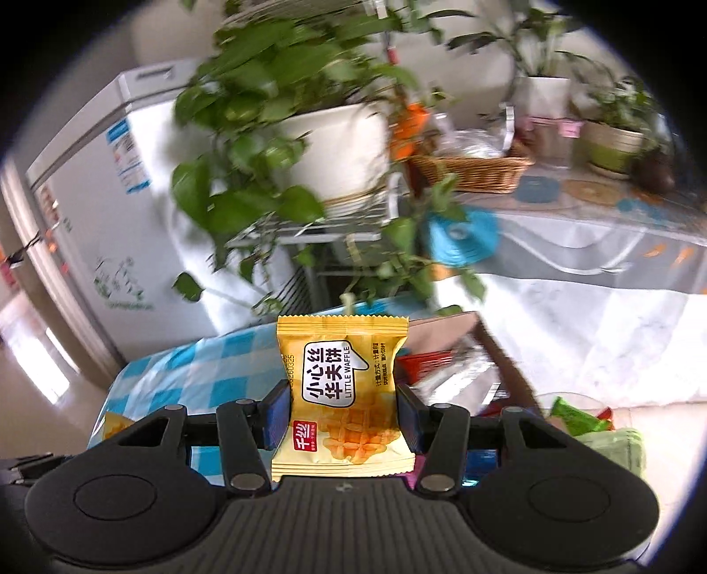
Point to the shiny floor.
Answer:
[27, 353]

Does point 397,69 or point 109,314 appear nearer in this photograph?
point 397,69

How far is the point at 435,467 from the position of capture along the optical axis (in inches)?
2.39

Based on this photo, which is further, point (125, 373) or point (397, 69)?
point (125, 373)

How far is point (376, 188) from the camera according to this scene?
434 mm

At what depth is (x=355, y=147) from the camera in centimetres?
39.2

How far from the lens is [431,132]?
17.65 inches

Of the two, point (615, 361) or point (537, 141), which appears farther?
point (537, 141)

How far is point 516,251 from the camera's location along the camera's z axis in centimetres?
41.9

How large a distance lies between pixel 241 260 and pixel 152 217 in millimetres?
203

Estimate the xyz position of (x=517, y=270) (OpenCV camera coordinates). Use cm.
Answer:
(25.7, -4.6, 43.6)

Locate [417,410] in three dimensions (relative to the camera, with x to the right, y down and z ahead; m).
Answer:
(0.024, 0.035, 0.101)

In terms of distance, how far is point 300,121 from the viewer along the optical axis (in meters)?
0.346

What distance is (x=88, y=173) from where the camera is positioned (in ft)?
1.340

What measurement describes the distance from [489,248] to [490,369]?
0.214 meters

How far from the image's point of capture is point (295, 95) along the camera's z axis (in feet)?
1.053

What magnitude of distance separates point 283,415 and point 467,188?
471 mm

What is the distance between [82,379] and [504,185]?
1461mm
